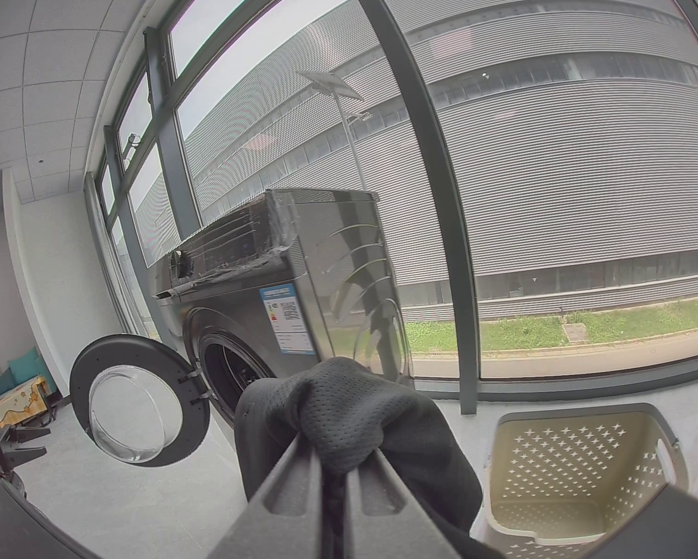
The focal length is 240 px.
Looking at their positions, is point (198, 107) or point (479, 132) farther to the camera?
point (198, 107)

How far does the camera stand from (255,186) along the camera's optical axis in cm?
112.6

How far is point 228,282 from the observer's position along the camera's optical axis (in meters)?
0.370

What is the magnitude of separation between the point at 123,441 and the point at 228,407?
0.393 meters

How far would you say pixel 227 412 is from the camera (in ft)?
2.002

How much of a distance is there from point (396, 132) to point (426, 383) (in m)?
0.999

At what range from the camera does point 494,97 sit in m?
0.580

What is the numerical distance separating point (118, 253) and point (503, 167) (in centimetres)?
423.0

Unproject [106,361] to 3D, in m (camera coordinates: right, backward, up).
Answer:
(-0.667, -0.449, -0.219)

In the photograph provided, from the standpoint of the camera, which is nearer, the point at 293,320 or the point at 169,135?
the point at 293,320

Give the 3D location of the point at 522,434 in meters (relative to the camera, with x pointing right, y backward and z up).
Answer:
(0.371, -0.385, -0.313)

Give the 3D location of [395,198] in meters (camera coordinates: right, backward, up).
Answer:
(0.168, -0.842, 0.288)

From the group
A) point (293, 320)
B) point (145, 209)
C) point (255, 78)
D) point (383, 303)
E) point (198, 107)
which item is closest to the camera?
point (293, 320)

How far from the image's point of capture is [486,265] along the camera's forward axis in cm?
76.0

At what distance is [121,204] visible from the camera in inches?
78.33

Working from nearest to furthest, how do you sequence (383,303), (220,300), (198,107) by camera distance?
(220,300) < (383,303) < (198,107)

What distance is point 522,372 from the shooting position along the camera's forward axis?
790 millimetres

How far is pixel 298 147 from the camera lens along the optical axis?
0.956 m

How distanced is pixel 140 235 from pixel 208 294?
100.53 inches

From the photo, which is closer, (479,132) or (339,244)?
(339,244)

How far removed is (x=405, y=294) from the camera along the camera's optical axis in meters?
0.924

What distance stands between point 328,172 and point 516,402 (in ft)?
3.841

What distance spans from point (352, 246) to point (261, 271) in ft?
0.628
